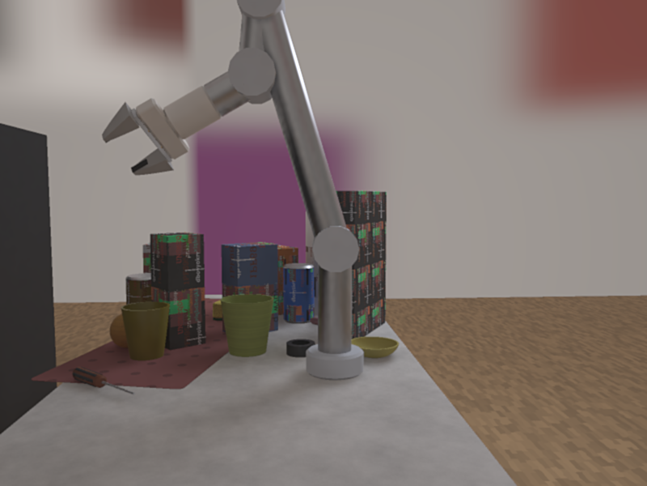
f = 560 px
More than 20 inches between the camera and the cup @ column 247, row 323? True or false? True.
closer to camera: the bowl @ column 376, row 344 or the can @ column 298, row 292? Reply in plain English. The bowl is closer to the camera.
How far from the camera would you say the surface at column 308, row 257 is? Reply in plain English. 49.7 inches or so.
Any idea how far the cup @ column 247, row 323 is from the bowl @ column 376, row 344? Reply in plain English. 9.1 inches
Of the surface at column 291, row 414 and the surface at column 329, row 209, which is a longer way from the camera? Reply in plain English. The more distant is the surface at column 329, row 209.
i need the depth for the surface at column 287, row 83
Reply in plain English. 31.1 inches, roughly.
